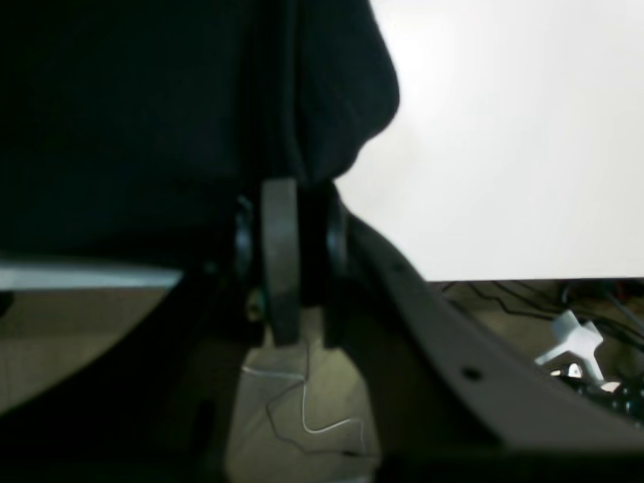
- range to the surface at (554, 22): 15 cm
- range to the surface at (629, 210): 21 cm
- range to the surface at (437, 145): 15 cm
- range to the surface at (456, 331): 7 cm
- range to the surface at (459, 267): 18 cm
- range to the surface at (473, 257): 18 cm
